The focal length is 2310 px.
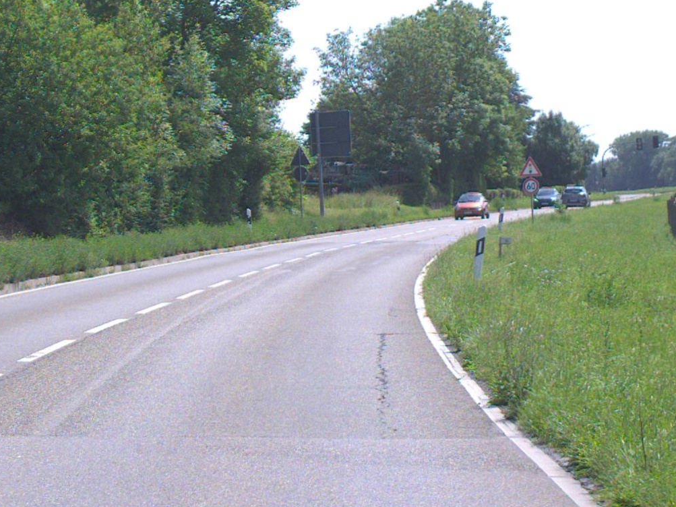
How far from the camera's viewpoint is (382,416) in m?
15.7

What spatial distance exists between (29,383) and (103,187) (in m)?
47.7

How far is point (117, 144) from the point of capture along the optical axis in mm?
63498

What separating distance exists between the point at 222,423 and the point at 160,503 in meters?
3.98

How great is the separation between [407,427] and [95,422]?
2.04m

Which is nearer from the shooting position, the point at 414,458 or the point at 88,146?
the point at 414,458

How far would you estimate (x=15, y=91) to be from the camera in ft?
199

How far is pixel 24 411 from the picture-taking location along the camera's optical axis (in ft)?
51.3

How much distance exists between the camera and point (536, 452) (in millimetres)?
13590

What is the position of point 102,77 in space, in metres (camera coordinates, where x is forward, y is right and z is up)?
(62.55, -6.42, 4.76)

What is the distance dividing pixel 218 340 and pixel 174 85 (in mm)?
47499

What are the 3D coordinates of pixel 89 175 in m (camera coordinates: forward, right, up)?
(62.82, -6.79, 2.11)

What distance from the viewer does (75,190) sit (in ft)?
202

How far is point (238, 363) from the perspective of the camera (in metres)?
19.9

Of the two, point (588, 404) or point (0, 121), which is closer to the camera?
point (588, 404)

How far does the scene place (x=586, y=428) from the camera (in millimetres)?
13390

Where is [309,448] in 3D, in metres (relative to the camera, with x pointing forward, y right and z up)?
(13.68, -0.17, -1.15)

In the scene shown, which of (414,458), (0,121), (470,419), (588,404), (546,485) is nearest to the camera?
(546,485)

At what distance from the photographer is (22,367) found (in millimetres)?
19374

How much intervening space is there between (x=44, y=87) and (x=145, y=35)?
15.0 m

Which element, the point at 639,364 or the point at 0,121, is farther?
the point at 0,121

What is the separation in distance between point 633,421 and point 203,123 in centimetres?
6649

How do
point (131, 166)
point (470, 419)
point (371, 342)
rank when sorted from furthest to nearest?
point (131, 166)
point (371, 342)
point (470, 419)
